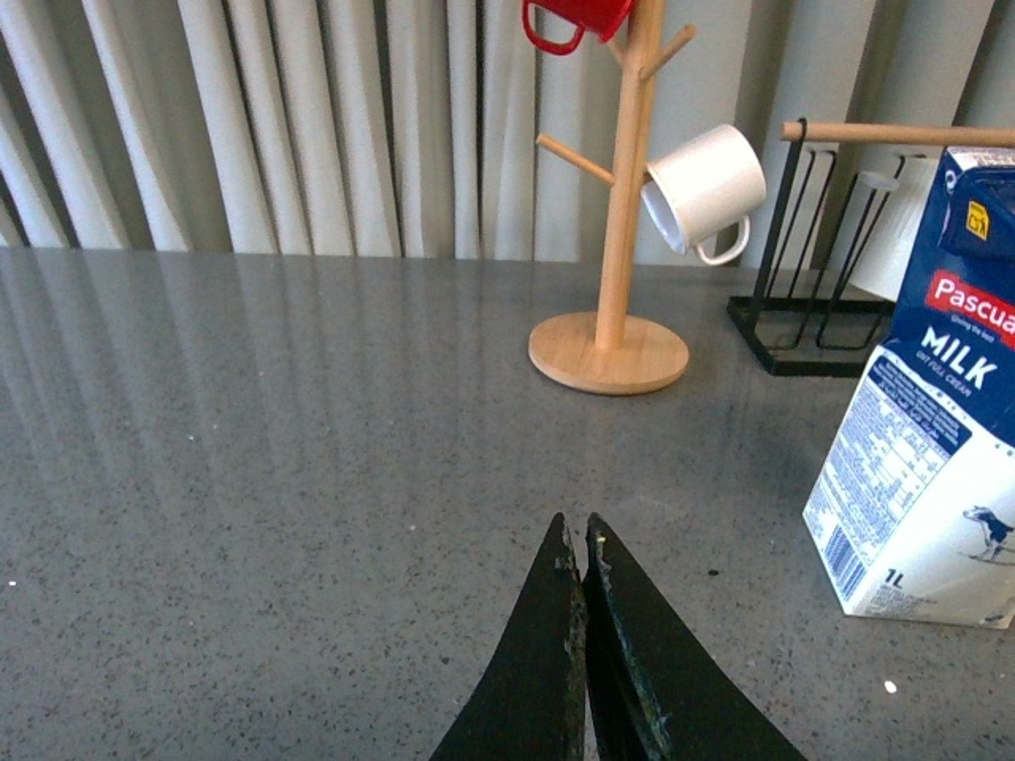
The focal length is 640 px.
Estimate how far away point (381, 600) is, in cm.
29.8
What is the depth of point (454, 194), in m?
0.691
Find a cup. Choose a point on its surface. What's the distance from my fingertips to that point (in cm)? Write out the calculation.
Where the fingertips would meet: pixel (563, 523), depth ≈ 10.2 cm
Cup: pixel (706, 186), depth ≈ 42.6 cm
Forward = object depth - fingertip depth = 42.6 - 10.2 = 32.4 cm
Right of the fingertips ≈ 12.5 cm
Down from the fingertips ≈ -15.9 cm
Distance = sqrt(forward^2 + right^2 + down^2) = sqrt(32.4^2 + 12.5^2 + (-15.9)^2) = 38.2 cm
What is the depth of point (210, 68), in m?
0.610
